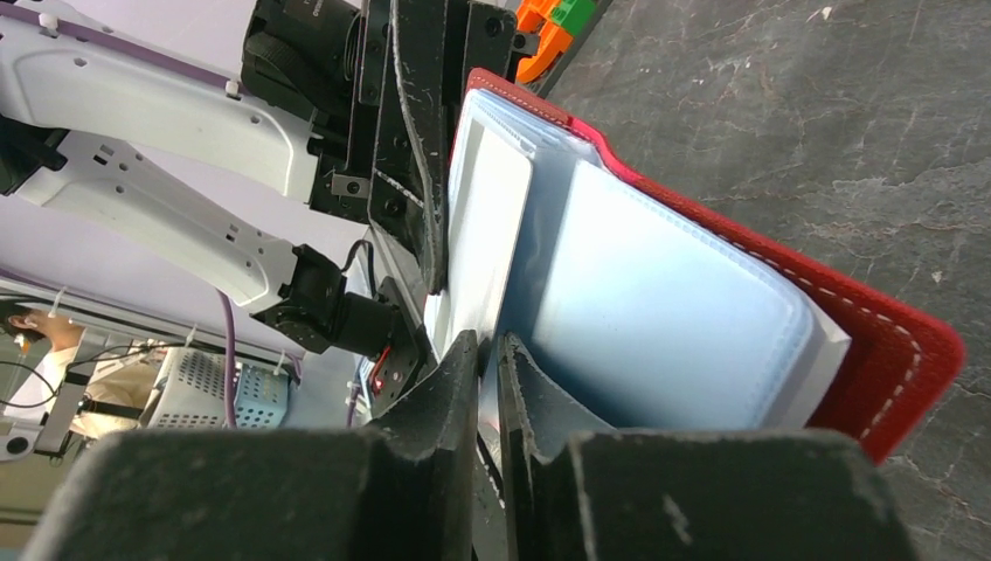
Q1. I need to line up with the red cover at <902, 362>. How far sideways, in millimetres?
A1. 66 millimetres right.

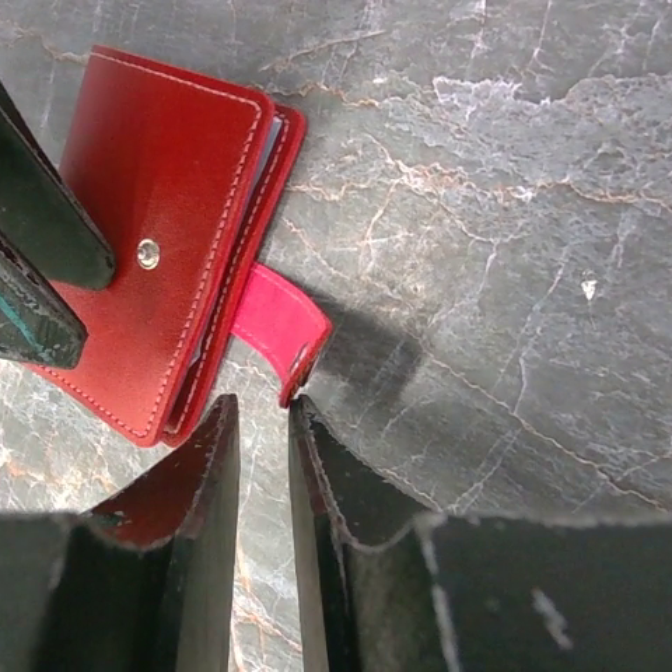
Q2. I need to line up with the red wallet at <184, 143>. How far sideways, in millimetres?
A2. 22 millimetres left.

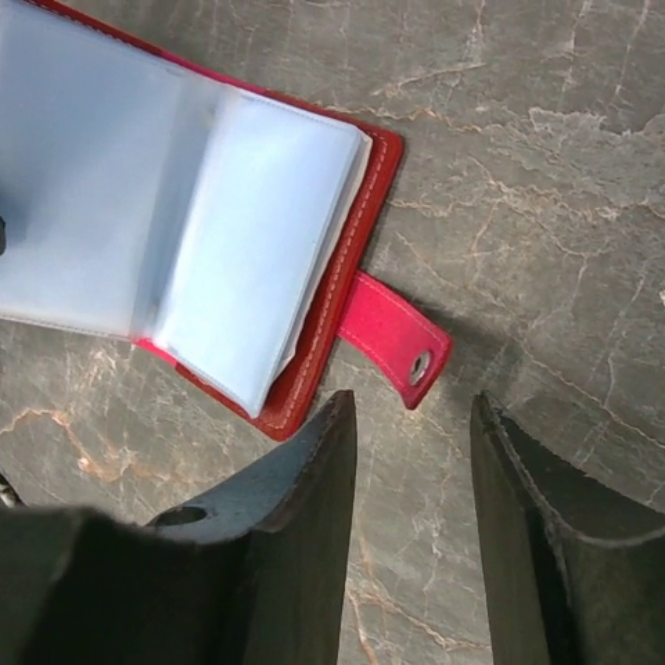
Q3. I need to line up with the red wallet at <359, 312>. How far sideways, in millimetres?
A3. 17 millimetres left.

